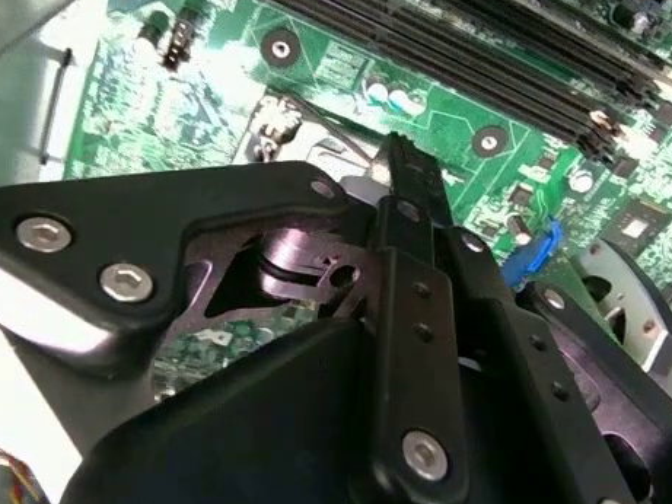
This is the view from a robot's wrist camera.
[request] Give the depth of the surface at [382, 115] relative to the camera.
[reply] The camera is separated from the surface at [382, 115] by 18 centimeters.
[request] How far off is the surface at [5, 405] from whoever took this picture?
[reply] Along the camera's viewing axis, the surface at [5, 405] is 8 centimeters out.
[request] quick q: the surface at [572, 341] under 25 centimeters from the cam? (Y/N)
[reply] Y
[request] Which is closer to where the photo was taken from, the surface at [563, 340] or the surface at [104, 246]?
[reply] Of the two, the surface at [563, 340] and the surface at [104, 246], the one nearest the camera is the surface at [104, 246].
